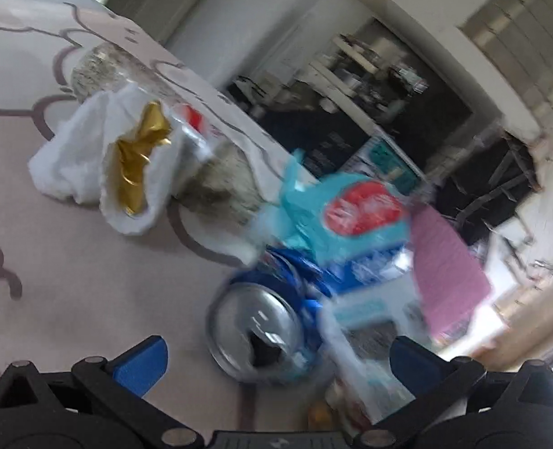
Is pixel 314,196 more distant from the camera than 16 inches? True or false?
false
Is pixel 115,16 more distant from the camera than 30 inches? True or false?
false
Is pixel 149,132 more distant from the camera than 10 inches? True or false?
false
Is pixel 513,340 more distant from the camera than 48 inches? True or false?
true
Is pixel 291,201 more distant from the camera than 3.9 inches? True or false?
true
Is pixel 44,79 more distant from the camera than 20 inches? True or false?
false
How far from the camera would you say pixel 288,137 is? A rough figure will do.
82 inches
